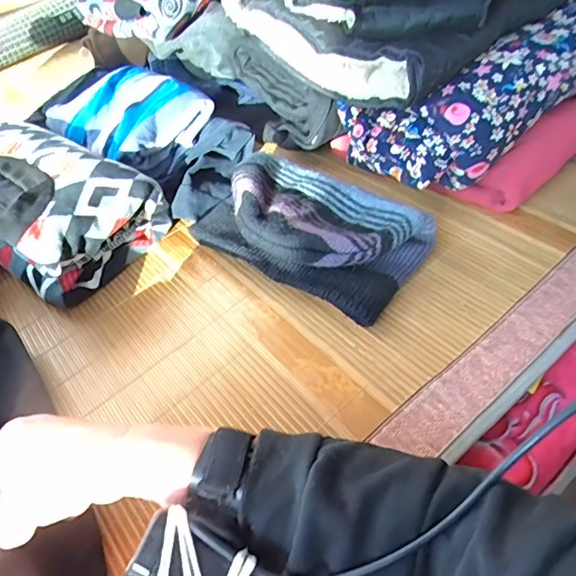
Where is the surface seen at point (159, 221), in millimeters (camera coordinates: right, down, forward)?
(-144, -75, 551)

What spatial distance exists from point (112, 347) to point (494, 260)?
36.7cm

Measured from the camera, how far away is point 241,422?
1.280 feet

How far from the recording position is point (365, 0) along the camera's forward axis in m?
0.43

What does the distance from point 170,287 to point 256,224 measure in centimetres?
11.9

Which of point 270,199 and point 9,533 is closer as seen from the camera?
point 9,533

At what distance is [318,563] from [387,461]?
6.8cm

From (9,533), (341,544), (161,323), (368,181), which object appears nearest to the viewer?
(341,544)

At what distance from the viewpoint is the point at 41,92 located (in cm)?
96.6

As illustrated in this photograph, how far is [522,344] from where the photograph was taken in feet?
1.26

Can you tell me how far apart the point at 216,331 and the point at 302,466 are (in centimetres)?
19.8

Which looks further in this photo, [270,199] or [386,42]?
[270,199]

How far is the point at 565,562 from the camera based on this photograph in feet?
0.69

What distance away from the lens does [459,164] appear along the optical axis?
0.47 metres

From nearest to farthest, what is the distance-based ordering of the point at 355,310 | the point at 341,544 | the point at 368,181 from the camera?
the point at 341,544
the point at 355,310
the point at 368,181

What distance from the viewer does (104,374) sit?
445 mm

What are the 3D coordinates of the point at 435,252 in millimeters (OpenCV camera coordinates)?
(140, -34, 465)

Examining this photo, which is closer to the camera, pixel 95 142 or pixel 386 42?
pixel 386 42

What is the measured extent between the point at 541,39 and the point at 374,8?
7.06 inches

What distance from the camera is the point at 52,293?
488mm

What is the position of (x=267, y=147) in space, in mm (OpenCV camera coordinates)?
(-28, -188, 656)

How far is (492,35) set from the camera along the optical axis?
472mm

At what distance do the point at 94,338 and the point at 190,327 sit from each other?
99 millimetres
